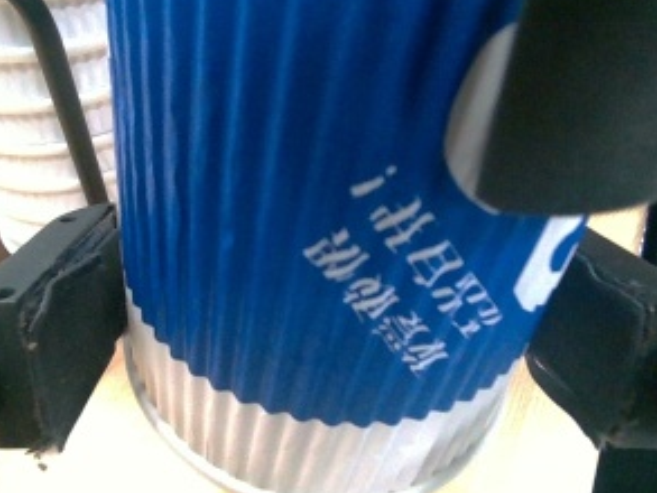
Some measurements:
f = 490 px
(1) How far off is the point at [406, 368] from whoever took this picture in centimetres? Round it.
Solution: around 7 cm
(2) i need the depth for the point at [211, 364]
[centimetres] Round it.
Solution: around 7 cm
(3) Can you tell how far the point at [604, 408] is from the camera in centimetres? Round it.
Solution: around 8 cm
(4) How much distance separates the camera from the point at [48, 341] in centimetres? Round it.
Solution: around 7 cm
